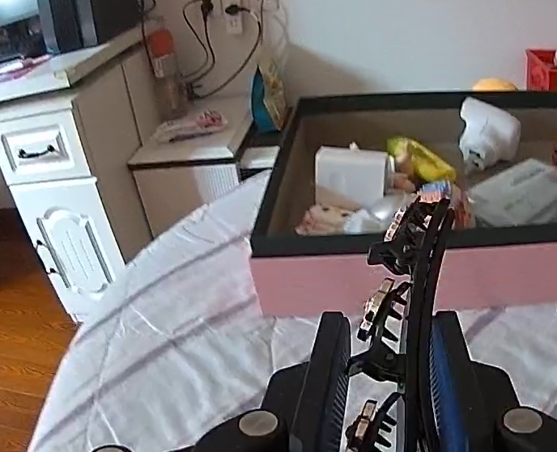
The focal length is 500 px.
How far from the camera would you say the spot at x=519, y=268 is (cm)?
About 27cm from the camera.

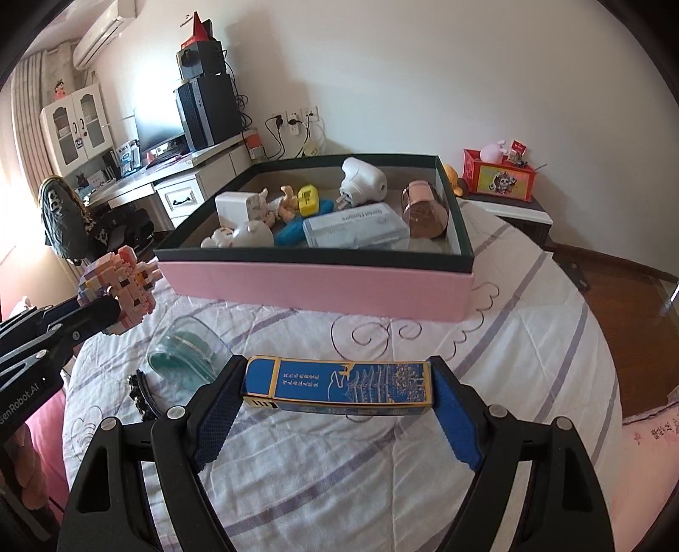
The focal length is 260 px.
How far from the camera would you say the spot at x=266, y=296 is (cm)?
About 21cm from the camera.

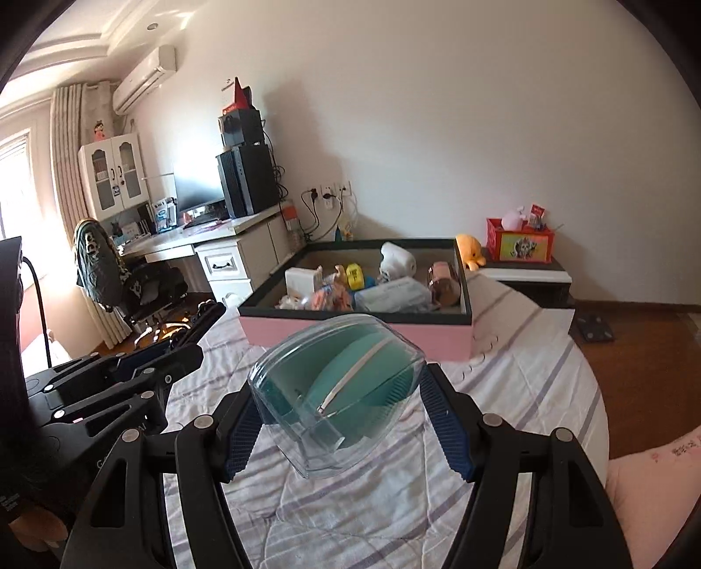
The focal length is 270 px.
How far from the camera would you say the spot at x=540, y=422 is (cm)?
About 17cm from the camera.

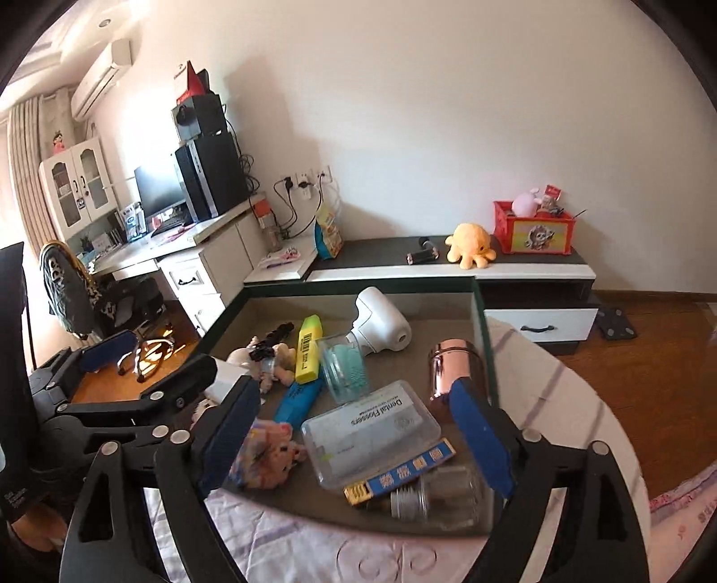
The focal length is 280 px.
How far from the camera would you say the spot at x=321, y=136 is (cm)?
About 106cm from the camera.

